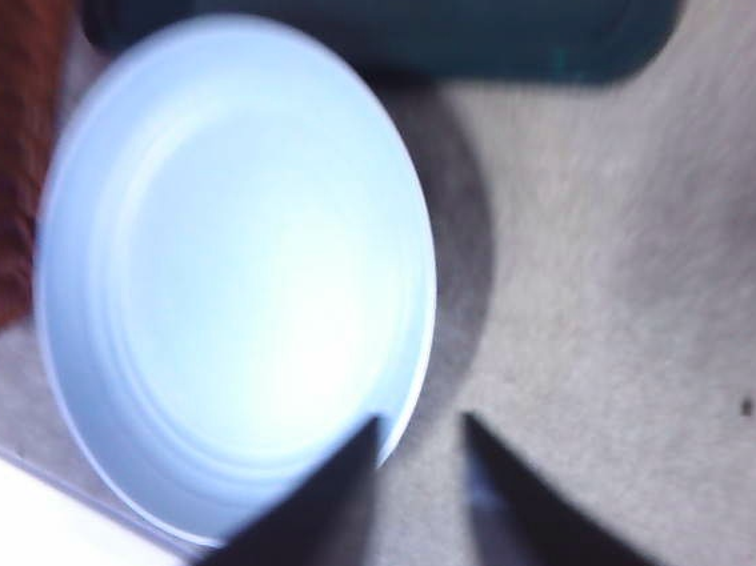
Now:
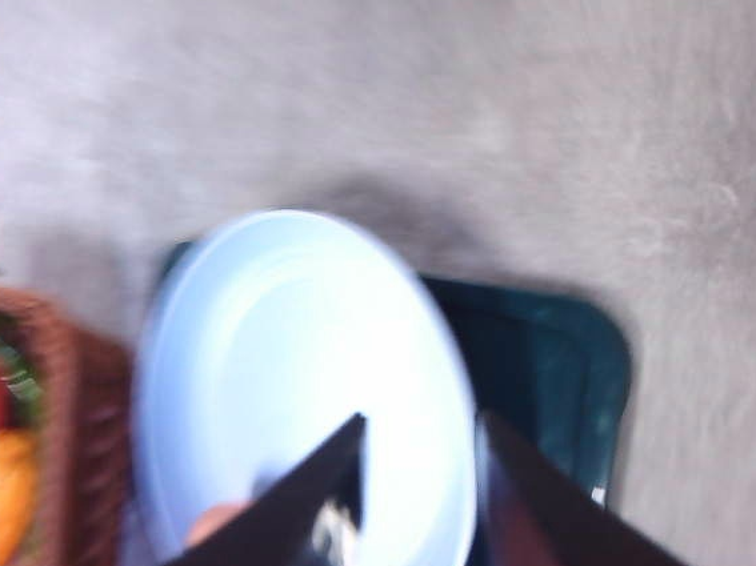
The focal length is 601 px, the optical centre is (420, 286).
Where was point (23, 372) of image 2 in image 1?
out of view
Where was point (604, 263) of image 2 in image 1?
out of view
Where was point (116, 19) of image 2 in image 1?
out of view
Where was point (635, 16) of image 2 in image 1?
out of view
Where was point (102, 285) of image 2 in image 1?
out of view
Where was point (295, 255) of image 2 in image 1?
out of view
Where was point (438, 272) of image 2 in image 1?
out of view
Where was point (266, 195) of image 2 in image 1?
out of view
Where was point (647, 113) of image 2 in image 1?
out of view
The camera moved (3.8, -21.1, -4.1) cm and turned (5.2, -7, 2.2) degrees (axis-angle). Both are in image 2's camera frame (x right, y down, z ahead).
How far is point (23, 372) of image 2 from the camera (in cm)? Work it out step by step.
In image 1: out of view, so can't triangulate
Estimated depth ≈ 37.0 cm
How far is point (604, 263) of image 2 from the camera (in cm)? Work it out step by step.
In image 1: out of view, so can't triangulate
Estimated depth ≈ 21.4 cm
